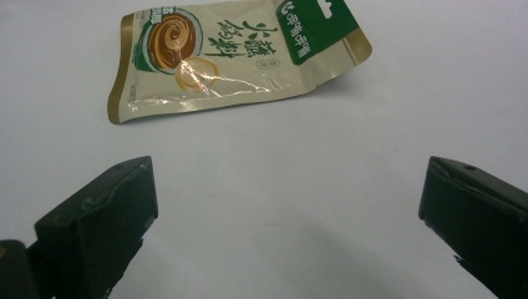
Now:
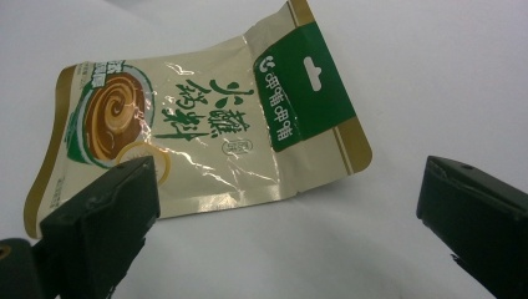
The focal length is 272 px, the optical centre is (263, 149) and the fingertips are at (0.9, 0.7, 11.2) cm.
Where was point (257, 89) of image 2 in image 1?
[280, 27]
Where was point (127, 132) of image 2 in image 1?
[184, 50]
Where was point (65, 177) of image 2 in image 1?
[137, 83]
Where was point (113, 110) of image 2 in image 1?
[172, 35]
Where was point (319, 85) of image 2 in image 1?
[330, 14]
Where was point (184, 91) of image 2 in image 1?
[224, 27]
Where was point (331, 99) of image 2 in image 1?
[340, 20]
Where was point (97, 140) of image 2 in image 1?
[160, 56]
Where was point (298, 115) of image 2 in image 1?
[314, 37]
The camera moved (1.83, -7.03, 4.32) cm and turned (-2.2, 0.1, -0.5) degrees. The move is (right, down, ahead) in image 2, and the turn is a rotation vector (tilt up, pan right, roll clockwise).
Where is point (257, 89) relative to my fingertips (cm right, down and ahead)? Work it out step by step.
In image 1: (280, 27)
Lens distortion: small
With the camera's turn undone = (280, 27) rotated by (2.2, -0.1, 0.5) degrees = (281, 14)
Disparity in y = 14 - 89 = -75 px
Pixels from centre = 14 - 149 = -135 px
Depth = (focal length * move down - pixels from centre * move ahead) / disparity = (272 * (-7.03) - (-135) * 4.32) / (-75) = (-1912.16 - (-583.2)) / (-75) = -1328.96 / (-75) = 17.7 cm
Right of the camera = (x - centre x) * depth / focal length = (257 - 263) * 17.7 / 272 = -0.4 cm
Down from the camera = (y - centre y) * depth / focal length = (89 - 149) * 17.7 / 272 = -3.9 cm
From the fingertips = (right, down, depth) - fingertips = (-0.4, -3.9, 17.7) - (0.9, 0.7, 11.2) = (-1.3, -4.6, 6.5) cm
Between the fingers? no
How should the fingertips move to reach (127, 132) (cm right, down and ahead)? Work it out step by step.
In image 1: (184, 50)
Lens distortion: small
With the camera's turn undone = (184, 50) rotated by (2.2, -0.1, 0.5) degrees = (183, 37)
Disparity in y = 37 - 132 = -95 px
Pixels from centre = 37 - 149 = -112 px
Depth = (focal length * move down - pixels from centre * move ahead) / disparity = (272 * (-7.03) - (-112) * 4.32) / (-95) = (-1912.16 - (-483.84)) / (-95) = -1428.32 / (-95) = 15.0 cm
Right of the camera = (x - centre x) * depth / focal length = (127 - 263) * 15.0 / 272 = -7.5 cm
Down from the camera = (y - centre y) * depth / focal length = (132 - 149) * 15.0 / 272 = -0.9 cm
From the fingertips = (right, down, depth) - fingertips = (-7.5, -0.9, 15.0) - (0.9, 0.7, 11.2) = (-8.4, -1.6, 3.8) cm
Between the fingers? no
